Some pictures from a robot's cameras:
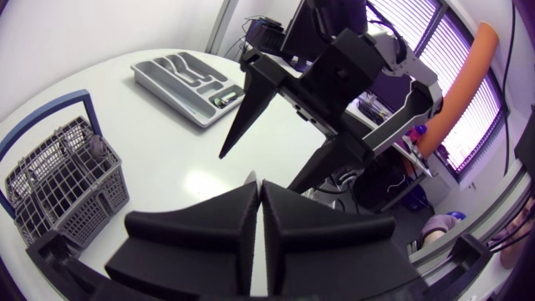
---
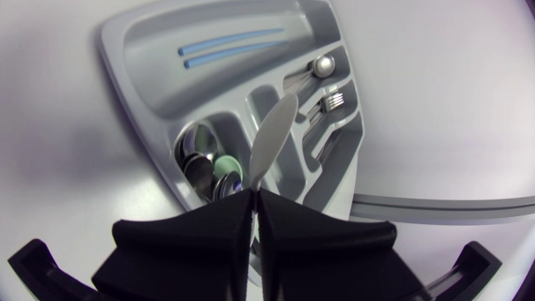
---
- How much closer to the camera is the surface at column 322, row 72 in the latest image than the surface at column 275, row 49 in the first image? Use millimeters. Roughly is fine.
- 1042 mm.
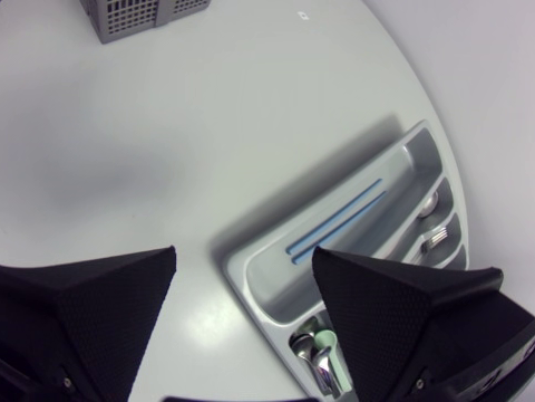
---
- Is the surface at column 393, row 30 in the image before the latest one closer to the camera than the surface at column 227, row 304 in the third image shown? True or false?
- False.
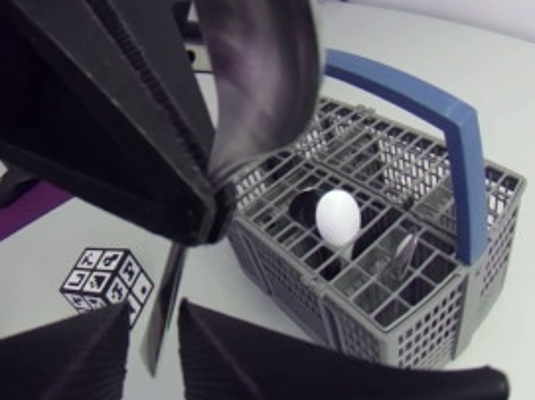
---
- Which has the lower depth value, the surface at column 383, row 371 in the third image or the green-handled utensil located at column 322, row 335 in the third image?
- The surface at column 383, row 371 in the third image.
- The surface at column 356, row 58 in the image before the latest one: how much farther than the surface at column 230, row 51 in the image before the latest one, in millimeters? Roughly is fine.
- 101 mm.
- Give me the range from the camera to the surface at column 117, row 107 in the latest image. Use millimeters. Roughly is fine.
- 75 mm.
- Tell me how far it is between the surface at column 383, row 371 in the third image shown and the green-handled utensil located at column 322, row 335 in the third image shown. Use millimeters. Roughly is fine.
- 210 mm.
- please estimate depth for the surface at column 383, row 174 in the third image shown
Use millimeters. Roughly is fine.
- 337 mm.
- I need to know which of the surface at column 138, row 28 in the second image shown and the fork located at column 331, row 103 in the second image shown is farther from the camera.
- The fork located at column 331, row 103 in the second image shown.
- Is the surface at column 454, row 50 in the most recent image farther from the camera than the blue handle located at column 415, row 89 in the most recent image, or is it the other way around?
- The surface at column 454, row 50 in the most recent image.
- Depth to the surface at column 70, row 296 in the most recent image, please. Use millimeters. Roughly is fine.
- 408 mm.
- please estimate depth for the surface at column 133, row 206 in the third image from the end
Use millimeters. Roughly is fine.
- 123 mm.
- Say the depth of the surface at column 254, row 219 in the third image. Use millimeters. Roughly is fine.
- 243 mm.
